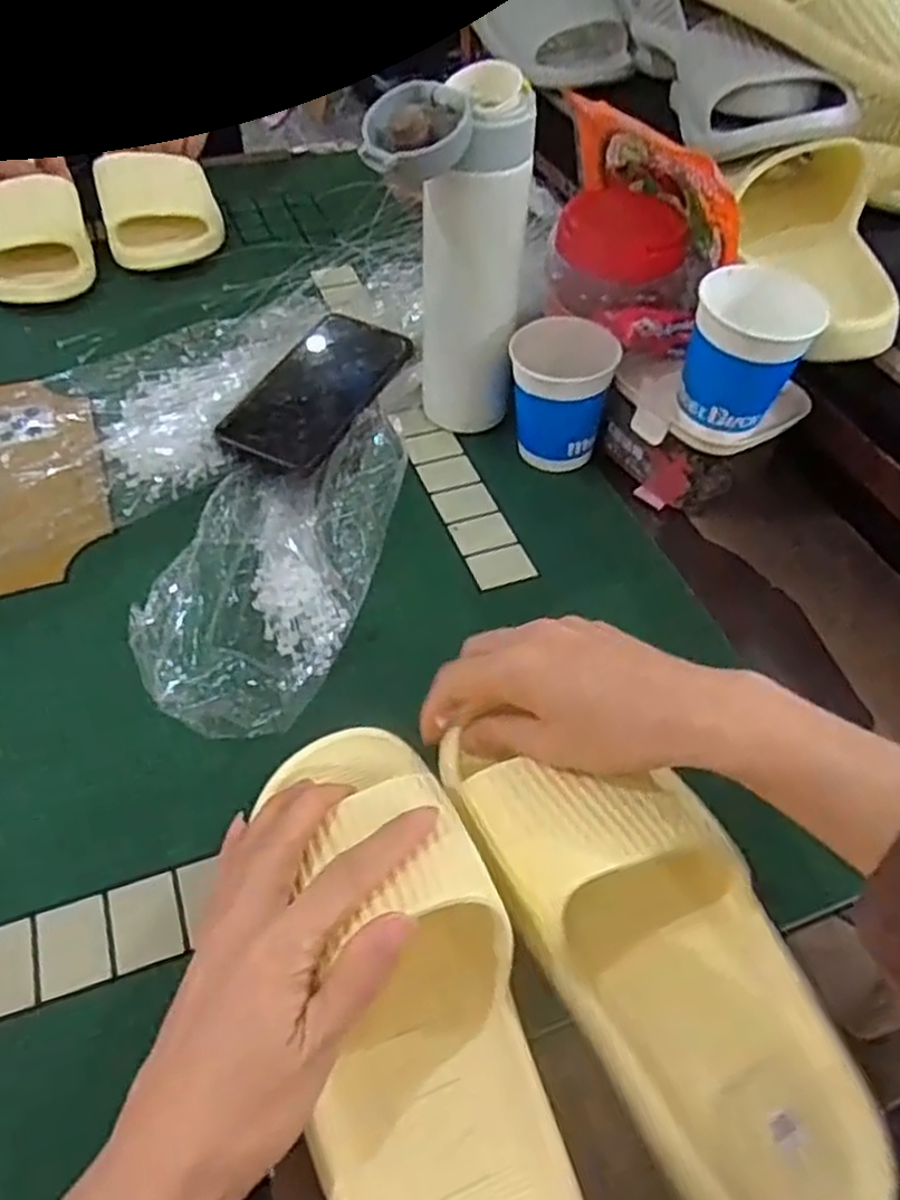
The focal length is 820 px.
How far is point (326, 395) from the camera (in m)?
0.586
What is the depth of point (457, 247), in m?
0.474
